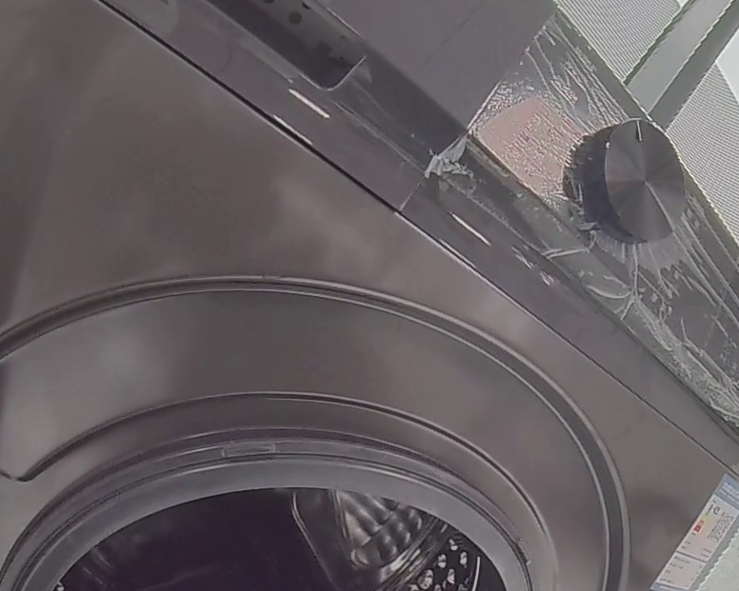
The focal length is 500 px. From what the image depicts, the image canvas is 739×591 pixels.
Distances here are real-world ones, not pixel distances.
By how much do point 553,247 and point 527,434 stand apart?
0.099m

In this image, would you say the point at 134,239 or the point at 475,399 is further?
the point at 475,399

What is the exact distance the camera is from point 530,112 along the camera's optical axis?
7.74 inches

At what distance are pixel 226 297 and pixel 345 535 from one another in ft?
1.477

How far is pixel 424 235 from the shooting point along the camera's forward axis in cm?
20.1

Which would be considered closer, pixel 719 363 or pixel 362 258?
pixel 362 258

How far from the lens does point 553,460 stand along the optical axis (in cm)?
24.6

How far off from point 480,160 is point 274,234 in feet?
0.270

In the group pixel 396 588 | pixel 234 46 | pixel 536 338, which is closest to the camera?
pixel 234 46

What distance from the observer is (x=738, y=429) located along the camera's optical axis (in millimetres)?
266

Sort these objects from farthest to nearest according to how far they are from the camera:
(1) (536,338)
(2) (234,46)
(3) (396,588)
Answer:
(3) (396,588)
(1) (536,338)
(2) (234,46)

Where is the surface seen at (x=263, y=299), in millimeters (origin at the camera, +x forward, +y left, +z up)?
(197, 40, -1)

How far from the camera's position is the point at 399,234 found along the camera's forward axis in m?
0.199

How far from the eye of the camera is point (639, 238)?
0.203 meters

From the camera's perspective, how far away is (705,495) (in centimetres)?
27.7

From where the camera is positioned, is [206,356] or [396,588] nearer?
[206,356]

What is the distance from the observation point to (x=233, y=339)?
7.87 inches

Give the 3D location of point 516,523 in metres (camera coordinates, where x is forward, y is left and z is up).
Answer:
(0.250, -0.077, -0.128)

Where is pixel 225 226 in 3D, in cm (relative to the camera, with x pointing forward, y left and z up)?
(18.5, 5.2, 2.5)

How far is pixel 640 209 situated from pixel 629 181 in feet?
0.047

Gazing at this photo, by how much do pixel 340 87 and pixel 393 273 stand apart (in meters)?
0.073

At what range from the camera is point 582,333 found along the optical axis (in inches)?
8.84

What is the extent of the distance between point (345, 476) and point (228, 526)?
362 mm
